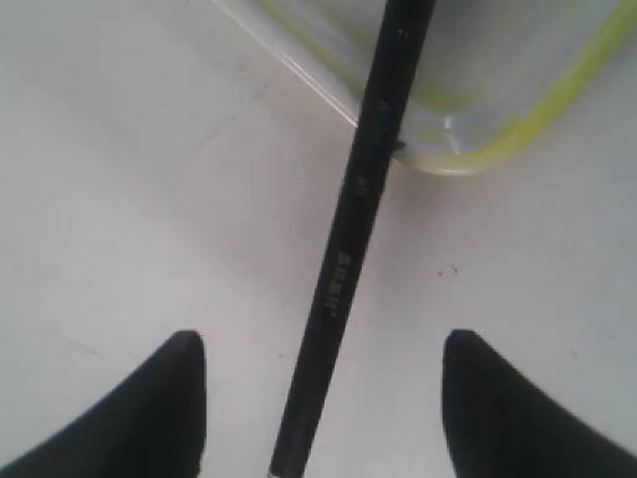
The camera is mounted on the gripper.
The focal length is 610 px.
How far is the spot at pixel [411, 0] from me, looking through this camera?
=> Roughly 6.3 in
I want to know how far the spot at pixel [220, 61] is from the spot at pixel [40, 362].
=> Roughly 4.2 in
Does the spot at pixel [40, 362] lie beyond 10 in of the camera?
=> Nope
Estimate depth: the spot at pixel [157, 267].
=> Roughly 7.4 in
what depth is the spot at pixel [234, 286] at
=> Roughly 7.4 in
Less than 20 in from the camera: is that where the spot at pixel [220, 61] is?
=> Yep
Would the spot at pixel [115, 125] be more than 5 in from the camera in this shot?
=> Yep
